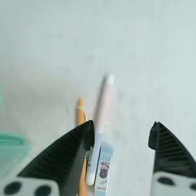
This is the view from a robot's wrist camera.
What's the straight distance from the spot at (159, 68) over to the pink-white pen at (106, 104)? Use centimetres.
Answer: 9.4 cm
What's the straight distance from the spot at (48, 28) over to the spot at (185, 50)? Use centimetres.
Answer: 19.9 cm
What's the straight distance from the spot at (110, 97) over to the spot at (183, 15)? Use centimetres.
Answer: 17.1 cm
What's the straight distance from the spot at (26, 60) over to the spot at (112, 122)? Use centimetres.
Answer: 14.5 cm
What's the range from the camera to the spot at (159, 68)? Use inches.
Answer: 10.2 in
